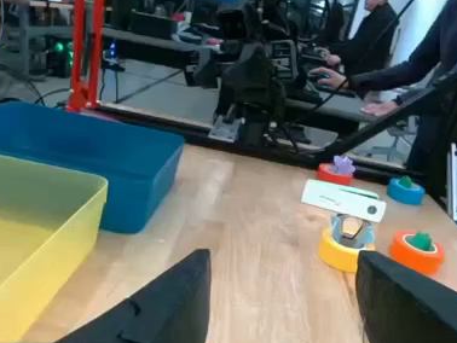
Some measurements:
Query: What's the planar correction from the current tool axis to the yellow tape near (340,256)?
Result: Right 9.5 cm and down 16.0 cm.
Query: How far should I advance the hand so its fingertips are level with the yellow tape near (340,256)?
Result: About 29.2 cm.
